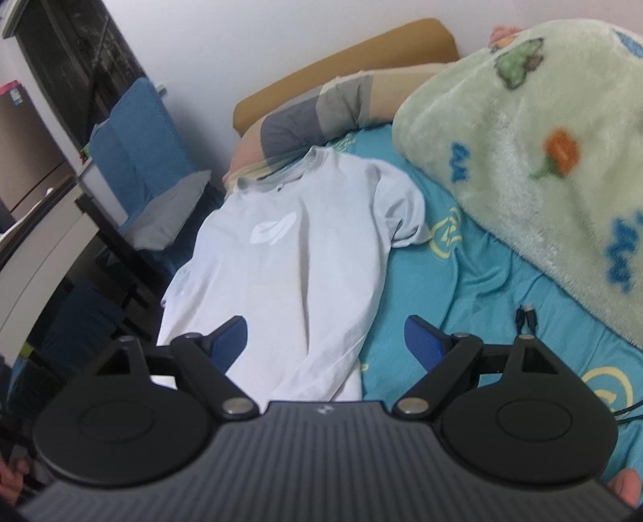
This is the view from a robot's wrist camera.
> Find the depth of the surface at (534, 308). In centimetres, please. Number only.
24.0
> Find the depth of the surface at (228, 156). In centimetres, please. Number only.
127.3
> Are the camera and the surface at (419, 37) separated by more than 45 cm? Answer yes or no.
Yes
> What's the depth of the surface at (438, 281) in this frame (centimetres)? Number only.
30.3
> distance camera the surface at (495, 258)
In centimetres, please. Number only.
30.6
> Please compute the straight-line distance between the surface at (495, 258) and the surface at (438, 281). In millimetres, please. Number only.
78
